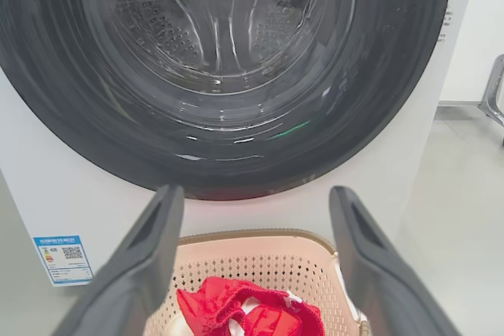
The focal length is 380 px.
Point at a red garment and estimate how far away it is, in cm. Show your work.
Location: (258, 330)
Edges: (194, 333), (321, 322)
Size in the image = sqrt((321 - 194)^2 + (333 - 322)^2) = 127 px
True size ≈ 14.7 cm
Depth = focal length * true size / size in the image = 380 * 14.7 / 127 = 44.0 cm
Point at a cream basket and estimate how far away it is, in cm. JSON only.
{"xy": [285, 259], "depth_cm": 55.8}
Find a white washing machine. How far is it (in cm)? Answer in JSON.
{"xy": [193, 5], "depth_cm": 44.3}
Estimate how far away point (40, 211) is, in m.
0.51
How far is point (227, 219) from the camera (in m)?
0.55
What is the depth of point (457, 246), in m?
0.73
